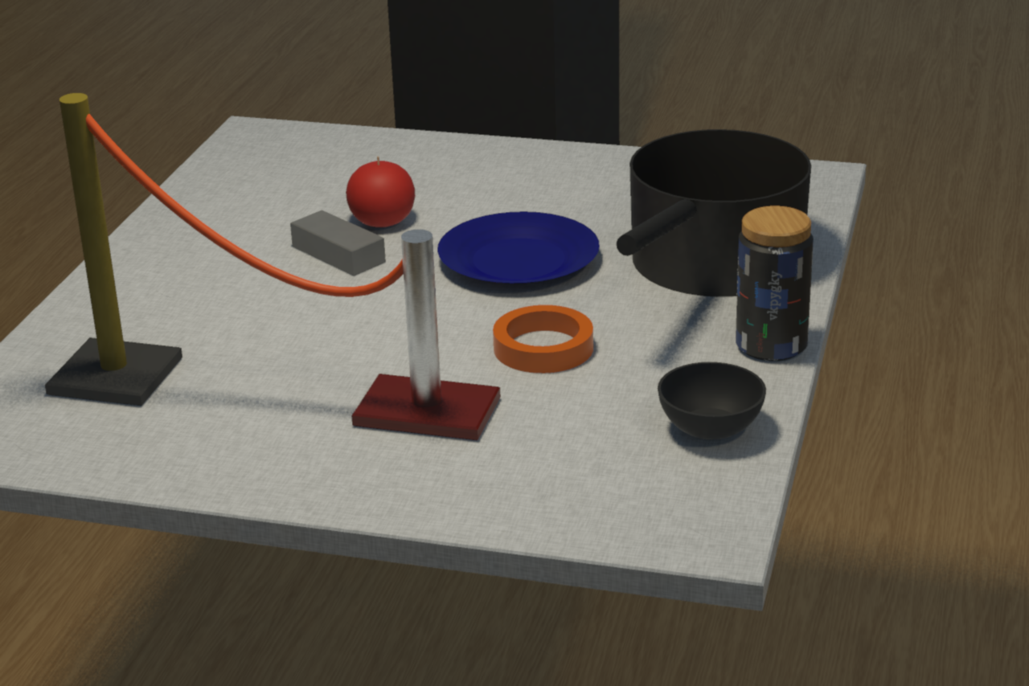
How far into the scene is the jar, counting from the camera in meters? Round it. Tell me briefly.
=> Seen from the camera, the jar lies at a depth of 1.9 meters.
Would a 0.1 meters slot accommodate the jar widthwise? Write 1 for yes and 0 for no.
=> 1
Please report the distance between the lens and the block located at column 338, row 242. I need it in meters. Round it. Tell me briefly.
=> The block located at column 338, row 242 is at a depth of 2.1 meters.
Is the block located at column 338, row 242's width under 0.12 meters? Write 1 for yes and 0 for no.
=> 1
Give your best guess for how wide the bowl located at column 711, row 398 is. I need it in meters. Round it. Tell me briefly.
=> The bowl located at column 711, row 398 has a width of 0.1 meters.
